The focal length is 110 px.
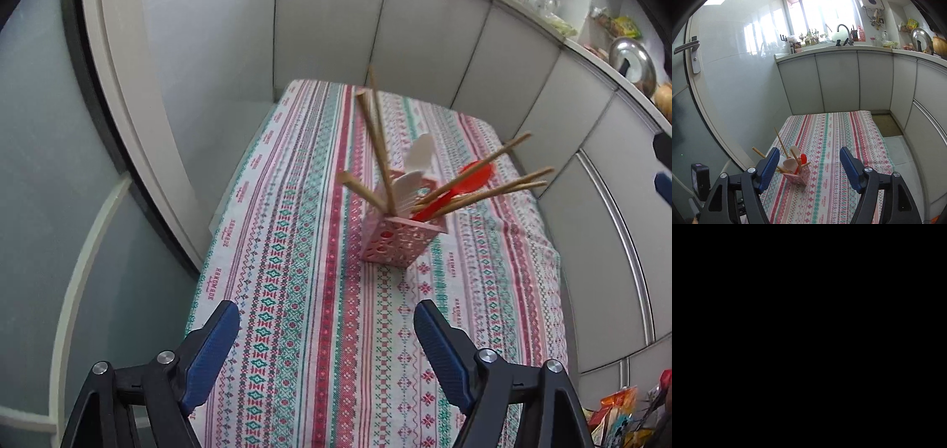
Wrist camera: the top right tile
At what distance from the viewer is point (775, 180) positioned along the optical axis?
390 millimetres

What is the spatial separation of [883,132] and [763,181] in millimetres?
1117

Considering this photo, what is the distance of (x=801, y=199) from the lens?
31.0 cm

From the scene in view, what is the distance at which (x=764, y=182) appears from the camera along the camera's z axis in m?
0.068

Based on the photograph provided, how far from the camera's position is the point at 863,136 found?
0.503m

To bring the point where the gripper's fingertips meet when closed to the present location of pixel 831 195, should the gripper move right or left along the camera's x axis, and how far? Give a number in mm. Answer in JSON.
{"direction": "right", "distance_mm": 75}

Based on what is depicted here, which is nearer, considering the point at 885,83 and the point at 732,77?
the point at 732,77

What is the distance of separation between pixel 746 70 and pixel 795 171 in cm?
71.1

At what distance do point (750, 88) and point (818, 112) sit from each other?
80.4 cm

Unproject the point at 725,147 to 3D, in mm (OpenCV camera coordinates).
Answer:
(-358, 111, 335)

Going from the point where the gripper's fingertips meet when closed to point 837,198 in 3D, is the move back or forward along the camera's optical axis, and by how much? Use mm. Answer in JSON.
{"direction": "forward", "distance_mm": 162}

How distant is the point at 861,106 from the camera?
1.081 metres

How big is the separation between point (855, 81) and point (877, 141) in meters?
0.705

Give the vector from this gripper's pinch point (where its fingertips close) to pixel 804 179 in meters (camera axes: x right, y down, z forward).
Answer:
(-0.021, 0.174, 0.210)

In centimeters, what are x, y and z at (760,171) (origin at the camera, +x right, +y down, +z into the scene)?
(-4.1, 4.2, 7.3)

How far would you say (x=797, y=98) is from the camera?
1.188 meters

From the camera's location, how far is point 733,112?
1.668 ft

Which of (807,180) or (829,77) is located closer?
(807,180)

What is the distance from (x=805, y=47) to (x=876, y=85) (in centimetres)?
110.9

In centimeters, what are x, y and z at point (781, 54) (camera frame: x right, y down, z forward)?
(-32.7, -77.2, 102.4)

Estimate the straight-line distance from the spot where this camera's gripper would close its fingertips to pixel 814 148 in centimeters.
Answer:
40.2

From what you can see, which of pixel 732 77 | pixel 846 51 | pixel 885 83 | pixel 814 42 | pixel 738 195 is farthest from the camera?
pixel 814 42

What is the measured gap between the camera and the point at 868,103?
1.049 metres

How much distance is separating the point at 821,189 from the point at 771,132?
0.697m

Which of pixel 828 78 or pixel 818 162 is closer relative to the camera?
pixel 818 162

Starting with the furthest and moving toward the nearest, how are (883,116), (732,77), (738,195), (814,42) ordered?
(814,42) → (883,116) → (732,77) → (738,195)

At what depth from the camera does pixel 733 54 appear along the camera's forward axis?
0.443 meters
